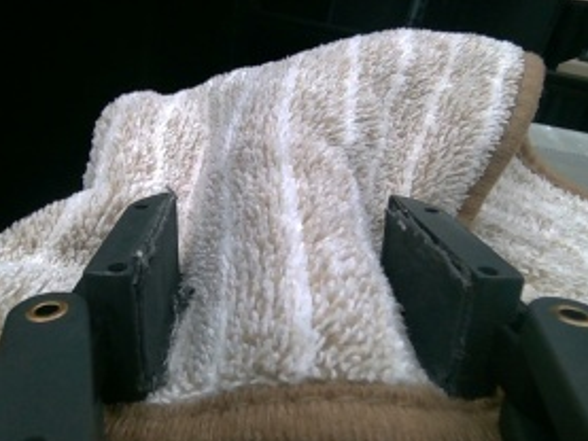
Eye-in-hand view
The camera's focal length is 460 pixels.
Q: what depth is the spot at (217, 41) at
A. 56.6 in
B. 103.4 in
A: A. 56.6 in
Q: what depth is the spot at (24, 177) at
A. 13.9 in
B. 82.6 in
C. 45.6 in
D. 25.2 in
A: C. 45.6 in
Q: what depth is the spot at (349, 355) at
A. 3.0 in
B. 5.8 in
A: A. 3.0 in
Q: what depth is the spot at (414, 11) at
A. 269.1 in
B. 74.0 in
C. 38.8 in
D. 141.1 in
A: B. 74.0 in
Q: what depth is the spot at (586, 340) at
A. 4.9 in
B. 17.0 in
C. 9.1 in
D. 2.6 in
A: D. 2.6 in
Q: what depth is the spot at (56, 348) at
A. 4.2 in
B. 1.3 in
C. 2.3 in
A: C. 2.3 in
